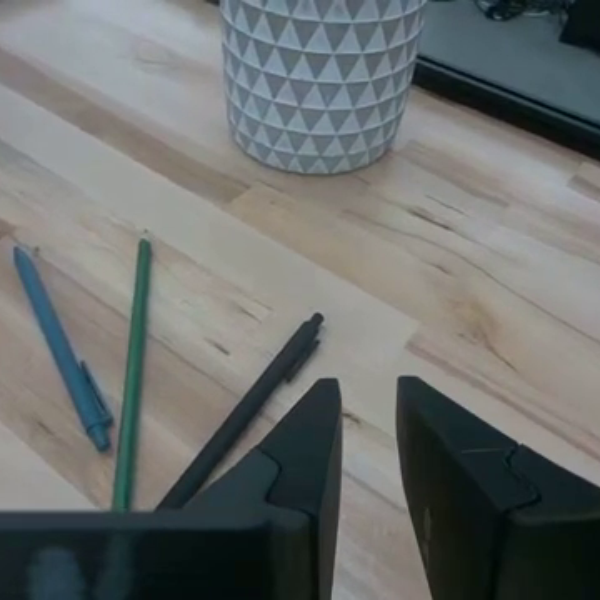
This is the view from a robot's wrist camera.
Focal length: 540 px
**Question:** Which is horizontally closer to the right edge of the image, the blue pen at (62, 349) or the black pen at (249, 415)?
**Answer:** the black pen

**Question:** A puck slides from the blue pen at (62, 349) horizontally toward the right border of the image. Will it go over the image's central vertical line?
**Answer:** yes

